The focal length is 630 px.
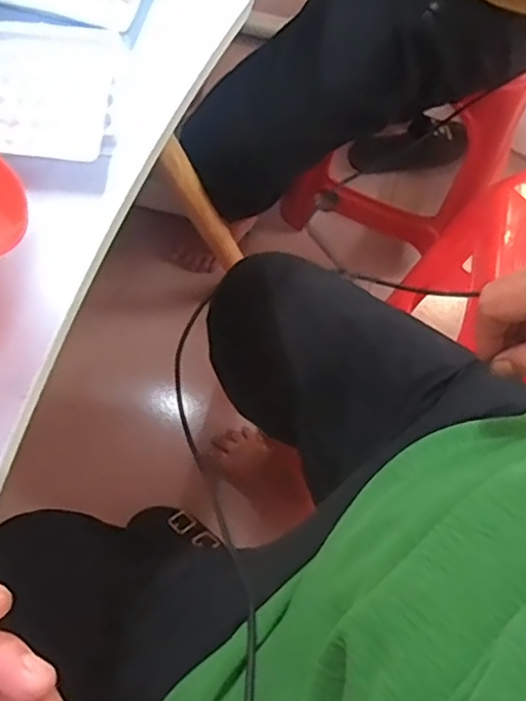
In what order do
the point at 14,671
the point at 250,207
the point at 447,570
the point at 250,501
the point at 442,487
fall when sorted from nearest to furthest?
the point at 14,671
the point at 447,570
the point at 442,487
the point at 250,207
the point at 250,501

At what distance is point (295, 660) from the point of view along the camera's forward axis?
1.080 ft

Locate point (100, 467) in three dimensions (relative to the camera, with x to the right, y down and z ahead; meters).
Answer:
(-0.279, 0.201, 1.067)

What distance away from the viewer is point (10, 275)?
34.1 cm

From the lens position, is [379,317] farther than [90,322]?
No

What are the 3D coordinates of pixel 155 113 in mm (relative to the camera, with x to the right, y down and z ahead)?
(-67, -148, 395)

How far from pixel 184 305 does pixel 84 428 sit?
11.00 inches

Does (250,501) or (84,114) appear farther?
(250,501)

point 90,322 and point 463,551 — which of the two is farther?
point 90,322

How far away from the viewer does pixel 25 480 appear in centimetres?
97.0

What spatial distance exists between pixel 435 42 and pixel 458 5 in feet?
0.134

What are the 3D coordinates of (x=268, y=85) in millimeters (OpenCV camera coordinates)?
(6, -318, 767)

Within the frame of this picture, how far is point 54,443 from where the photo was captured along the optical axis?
1021mm

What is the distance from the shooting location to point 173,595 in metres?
0.640

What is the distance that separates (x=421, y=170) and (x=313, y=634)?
106.6cm

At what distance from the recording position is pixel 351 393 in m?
0.531

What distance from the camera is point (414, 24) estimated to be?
671 millimetres

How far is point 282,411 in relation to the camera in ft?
1.898

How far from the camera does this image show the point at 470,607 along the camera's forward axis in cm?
23.9

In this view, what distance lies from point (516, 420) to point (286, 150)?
51.6 cm

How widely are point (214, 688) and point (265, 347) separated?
294 mm

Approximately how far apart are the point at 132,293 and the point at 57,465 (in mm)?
321

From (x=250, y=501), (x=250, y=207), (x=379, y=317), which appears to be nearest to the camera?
(x=379, y=317)
